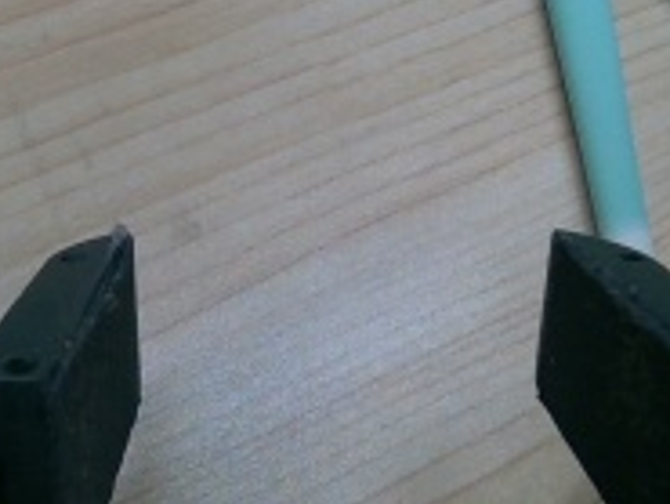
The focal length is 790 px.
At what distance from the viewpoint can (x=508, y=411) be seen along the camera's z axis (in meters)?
0.137

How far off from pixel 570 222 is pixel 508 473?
0.164ft

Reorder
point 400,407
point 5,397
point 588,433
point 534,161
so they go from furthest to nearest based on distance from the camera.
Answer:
point 534,161 → point 400,407 → point 588,433 → point 5,397

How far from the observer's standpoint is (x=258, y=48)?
0.161 meters

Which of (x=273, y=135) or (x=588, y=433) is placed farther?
(x=273, y=135)

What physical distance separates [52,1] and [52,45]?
11mm

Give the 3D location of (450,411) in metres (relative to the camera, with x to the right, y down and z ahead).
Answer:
(0.019, 0.027, 0.136)

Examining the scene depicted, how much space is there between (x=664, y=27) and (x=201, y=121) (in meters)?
0.105

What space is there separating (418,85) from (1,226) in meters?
0.087

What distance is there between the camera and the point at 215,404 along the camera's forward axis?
0.130m

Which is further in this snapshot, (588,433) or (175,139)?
(175,139)

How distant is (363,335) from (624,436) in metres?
0.059

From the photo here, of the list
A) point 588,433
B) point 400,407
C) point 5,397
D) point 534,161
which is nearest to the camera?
point 5,397

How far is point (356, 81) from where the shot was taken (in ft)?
0.530

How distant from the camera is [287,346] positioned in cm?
13.6

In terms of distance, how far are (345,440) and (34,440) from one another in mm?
72

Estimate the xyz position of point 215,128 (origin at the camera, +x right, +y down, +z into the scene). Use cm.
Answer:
(-2.4, -2.4, 15.2)

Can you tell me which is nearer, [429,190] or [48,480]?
[48,480]

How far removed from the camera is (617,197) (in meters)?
0.152

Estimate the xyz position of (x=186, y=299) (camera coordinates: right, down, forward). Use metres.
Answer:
(-0.026, 0.008, 0.137)

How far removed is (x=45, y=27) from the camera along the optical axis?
0.156 m

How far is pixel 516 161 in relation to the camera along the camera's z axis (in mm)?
159

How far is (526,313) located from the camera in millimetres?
146
